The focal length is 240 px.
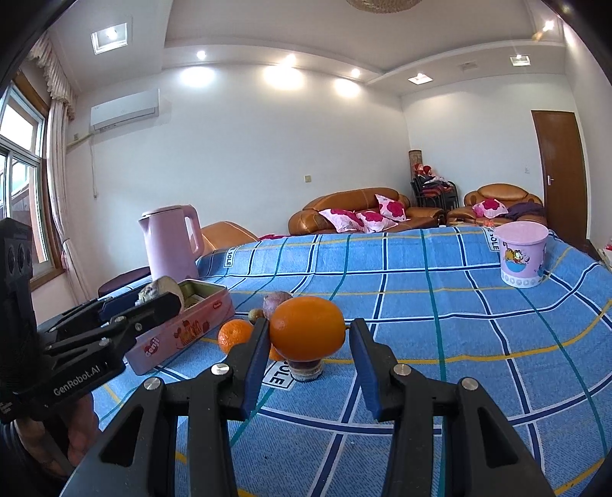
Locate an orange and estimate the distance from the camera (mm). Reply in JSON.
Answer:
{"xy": [307, 328], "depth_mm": 107}

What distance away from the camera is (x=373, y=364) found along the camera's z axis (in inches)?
3.01

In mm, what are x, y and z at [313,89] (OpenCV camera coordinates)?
(60, -2489, 2685)

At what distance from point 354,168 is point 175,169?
243.0cm

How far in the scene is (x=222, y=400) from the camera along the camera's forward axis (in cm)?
6.1

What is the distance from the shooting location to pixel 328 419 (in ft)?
0.519

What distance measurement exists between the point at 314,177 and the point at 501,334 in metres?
2.982

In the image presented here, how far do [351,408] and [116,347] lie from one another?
0.174 meters

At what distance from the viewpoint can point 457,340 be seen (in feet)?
0.678

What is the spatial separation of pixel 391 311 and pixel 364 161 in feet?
11.629

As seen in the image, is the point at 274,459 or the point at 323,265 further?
the point at 323,265

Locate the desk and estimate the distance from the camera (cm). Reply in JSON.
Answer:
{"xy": [440, 306], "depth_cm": 27.6}

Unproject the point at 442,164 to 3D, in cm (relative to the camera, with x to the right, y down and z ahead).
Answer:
(243.2, -179.7, 349.5)

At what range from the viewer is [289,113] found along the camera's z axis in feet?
8.457

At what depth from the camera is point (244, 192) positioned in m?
2.455

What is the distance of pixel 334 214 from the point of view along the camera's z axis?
2.486 metres

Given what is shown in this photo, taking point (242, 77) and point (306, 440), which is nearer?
point (306, 440)

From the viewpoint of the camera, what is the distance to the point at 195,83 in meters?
1.869

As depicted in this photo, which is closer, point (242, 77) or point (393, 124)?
point (242, 77)
